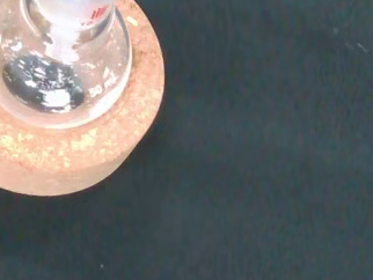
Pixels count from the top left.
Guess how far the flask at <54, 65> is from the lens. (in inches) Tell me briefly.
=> Relative to the camera, the flask at <54, 65> sits at a depth of 8.6in.
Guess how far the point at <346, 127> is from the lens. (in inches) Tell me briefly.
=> Relative to the camera, the point at <346, 127> sits at a depth of 12.0in.
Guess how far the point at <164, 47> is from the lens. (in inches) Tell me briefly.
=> Relative to the camera, the point at <164, 47> sits at a depth of 11.3in.
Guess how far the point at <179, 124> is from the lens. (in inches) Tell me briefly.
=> Relative to the camera, the point at <179, 124> sits at a depth of 10.9in.
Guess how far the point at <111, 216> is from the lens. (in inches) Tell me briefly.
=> Relative to the camera, the point at <111, 216> sits at a depth of 10.0in.
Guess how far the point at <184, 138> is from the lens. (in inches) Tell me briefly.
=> Relative to the camera, the point at <184, 138> sits at a depth of 10.8in.
